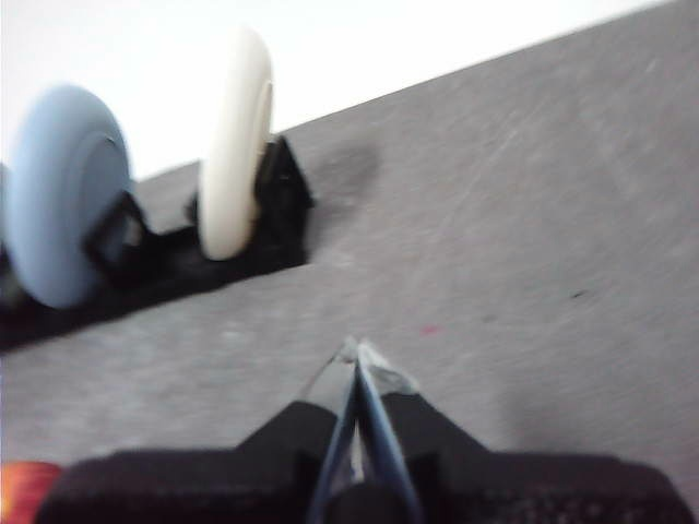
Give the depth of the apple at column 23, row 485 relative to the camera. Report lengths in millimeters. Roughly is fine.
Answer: 227
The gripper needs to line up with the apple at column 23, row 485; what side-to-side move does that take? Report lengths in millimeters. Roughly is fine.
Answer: left 155
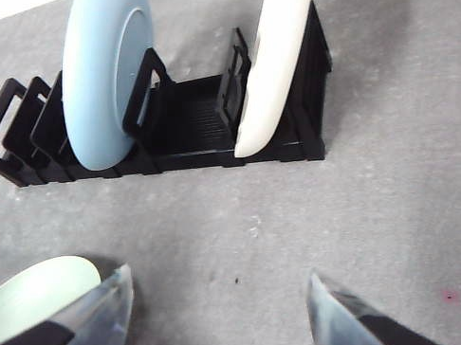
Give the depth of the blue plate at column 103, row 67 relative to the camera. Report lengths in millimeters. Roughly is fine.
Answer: 337
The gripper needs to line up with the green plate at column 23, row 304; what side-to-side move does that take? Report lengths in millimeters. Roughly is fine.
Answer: left 201
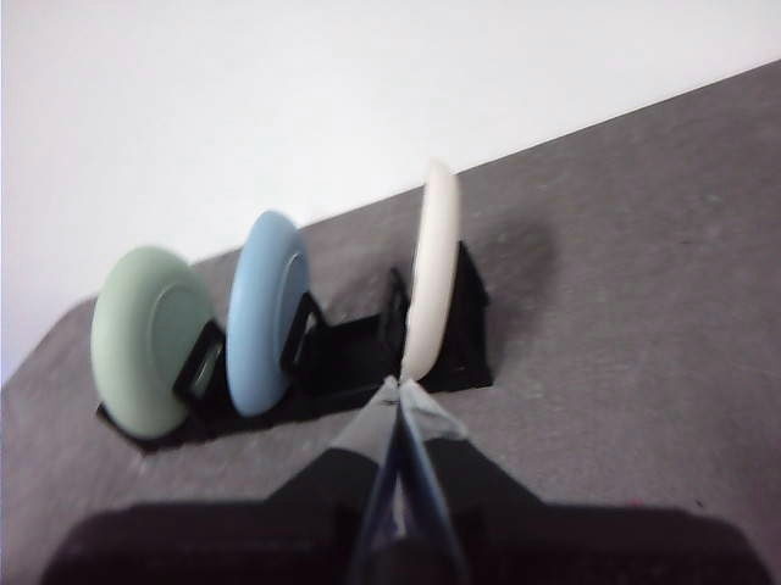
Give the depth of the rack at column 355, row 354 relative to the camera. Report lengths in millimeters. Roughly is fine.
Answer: 578
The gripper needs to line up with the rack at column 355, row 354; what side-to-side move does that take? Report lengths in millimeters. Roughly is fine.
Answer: left 46
